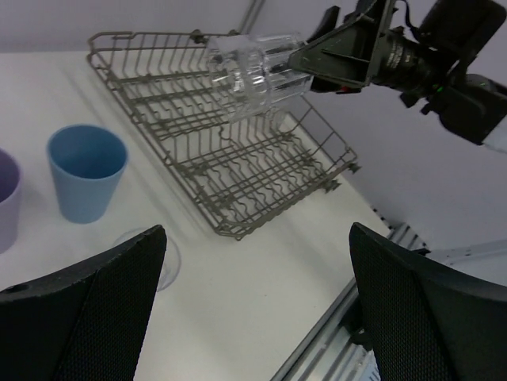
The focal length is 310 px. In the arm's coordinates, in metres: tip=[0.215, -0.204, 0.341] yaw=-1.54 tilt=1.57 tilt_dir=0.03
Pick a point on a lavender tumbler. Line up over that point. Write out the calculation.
Lavender tumbler: at (9, 168)
Spot straight below the gripper: (137, 361)
Gap right in the image ≈ -0.188 m
Gap up in the image ≈ 0.148 m
Image right, in the arm's axes = (cos(yaw), sin(yaw)) = (cos(-1.54), sin(-1.54)) = (0.031, -1.000)
Image up, in the arm's axes = (-sin(yaw), cos(yaw)) = (1.000, 0.031)
Move = gap right × image right + gap up × image up = -0.188 × (0.031, -1.000) + 0.148 × (1.000, 0.031) = (0.142, 0.193) m
New position = tip + move = (0.215, -0.204) + (0.142, 0.193) = (0.357, -0.011) m
Length of the move = √(0.142² + 0.193²) = 0.240 m
Lined up to begin with (within 0.02 m)? 0.240 ≥ 0.02, so no
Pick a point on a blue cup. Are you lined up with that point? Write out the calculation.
Blue cup: at (87, 155)
Spot straight below the gripper: (137, 361)
Gap right in the image ≈ -0.133 m
Gap up in the image ≈ 0.223 m
Image right, in the arm's axes = (cos(yaw), sin(yaw)) = (cos(-1.54), sin(-1.54)) = (0.031, -1.000)
Image up, in the arm's axes = (-sin(yaw), cos(yaw)) = (1.000, 0.031)
Move = gap right × image right + gap up × image up = -0.133 × (0.031, -1.000) + 0.223 × (1.000, 0.031) = (0.219, 0.140) m
New position = tip + move = (0.215, -0.204) + (0.219, 0.140) = (0.434, -0.064) m
Length of the move = √(0.219² + 0.140²) = 0.260 m
Lined up (within 0.02 m)? 0.260 ≥ 0.02, so no
